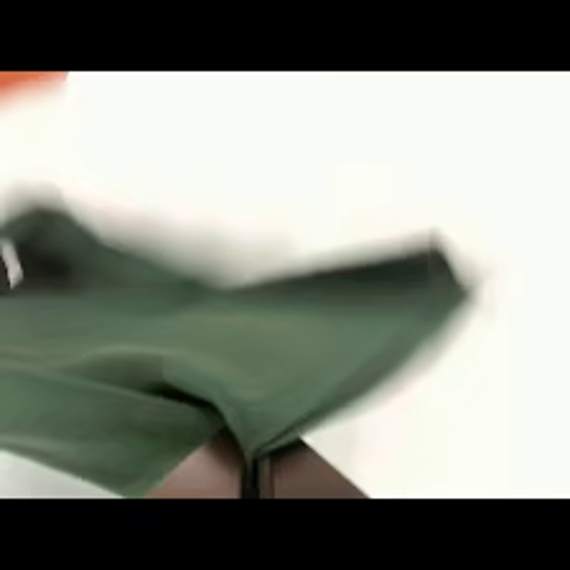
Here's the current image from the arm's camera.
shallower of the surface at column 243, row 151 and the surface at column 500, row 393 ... surface at column 500, row 393
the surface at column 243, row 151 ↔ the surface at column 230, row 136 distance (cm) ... 2.3
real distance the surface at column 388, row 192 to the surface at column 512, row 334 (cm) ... 15.4
